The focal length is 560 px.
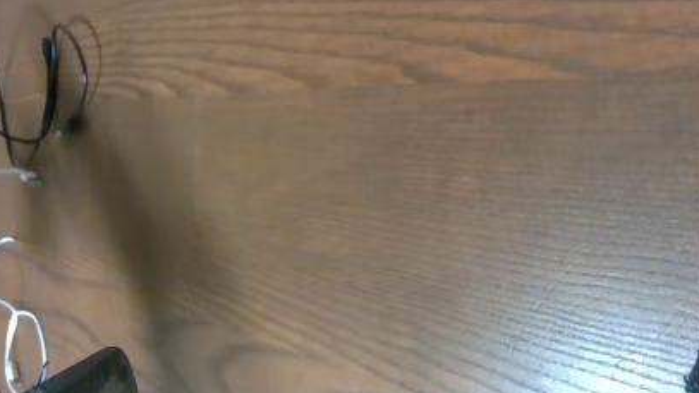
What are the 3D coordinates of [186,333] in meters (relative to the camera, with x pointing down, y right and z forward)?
(0.114, -0.134, 0.475)

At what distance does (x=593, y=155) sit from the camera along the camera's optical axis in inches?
9.90

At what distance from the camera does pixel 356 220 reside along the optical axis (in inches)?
13.80

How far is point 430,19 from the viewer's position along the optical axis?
1.028ft

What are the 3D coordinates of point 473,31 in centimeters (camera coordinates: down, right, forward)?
(-8.9, 6.7, 29.4)

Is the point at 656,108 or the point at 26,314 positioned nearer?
the point at 656,108

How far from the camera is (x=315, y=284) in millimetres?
374

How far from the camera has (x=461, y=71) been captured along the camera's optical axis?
29.9 cm

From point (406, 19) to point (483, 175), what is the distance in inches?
4.17

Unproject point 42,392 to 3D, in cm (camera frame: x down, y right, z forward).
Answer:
(2.7, -4.2, 7.9)

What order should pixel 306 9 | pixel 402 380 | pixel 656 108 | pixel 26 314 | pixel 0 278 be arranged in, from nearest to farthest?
pixel 656 108 → pixel 402 380 → pixel 306 9 → pixel 26 314 → pixel 0 278

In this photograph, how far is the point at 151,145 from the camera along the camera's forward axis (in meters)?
0.51

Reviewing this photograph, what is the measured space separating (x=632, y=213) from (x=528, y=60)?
9.1 centimetres

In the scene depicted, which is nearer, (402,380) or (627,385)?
(627,385)

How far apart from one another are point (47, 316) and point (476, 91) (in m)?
0.58

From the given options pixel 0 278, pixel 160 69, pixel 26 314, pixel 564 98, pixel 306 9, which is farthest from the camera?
pixel 0 278

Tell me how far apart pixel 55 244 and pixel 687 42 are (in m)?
0.65

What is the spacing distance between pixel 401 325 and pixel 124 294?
327 millimetres

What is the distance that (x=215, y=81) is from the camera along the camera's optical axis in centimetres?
44.9

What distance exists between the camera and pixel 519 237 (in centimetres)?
27.7

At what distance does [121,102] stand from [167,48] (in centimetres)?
8.8

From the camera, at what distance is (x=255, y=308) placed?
41.5 centimetres

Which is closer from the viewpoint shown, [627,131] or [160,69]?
[627,131]
